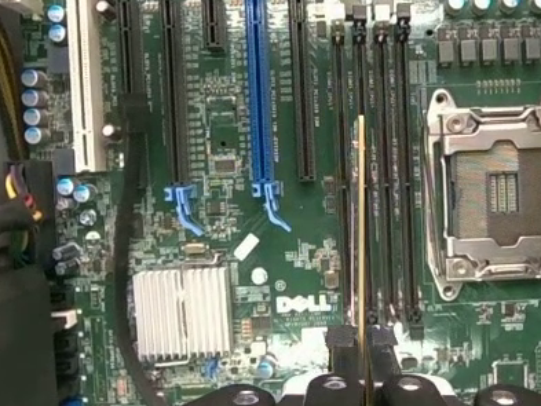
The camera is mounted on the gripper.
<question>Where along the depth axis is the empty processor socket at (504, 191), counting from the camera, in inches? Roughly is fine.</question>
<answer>10</answer>
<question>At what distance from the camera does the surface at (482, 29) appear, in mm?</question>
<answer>249</answer>
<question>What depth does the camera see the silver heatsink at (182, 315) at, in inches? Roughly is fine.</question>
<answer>11</answer>
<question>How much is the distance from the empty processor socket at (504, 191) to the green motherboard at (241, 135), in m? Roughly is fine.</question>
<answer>0.13</answer>
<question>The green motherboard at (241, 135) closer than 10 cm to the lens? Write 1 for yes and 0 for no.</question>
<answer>0</answer>
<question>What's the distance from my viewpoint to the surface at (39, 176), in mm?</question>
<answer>266</answer>
